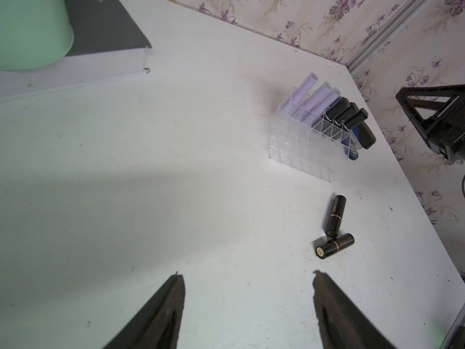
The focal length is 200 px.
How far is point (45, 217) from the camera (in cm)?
17.6
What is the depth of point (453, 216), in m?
0.57
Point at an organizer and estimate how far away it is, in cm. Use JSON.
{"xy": [320, 147], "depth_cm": 42.3}
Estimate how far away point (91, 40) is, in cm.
22.0
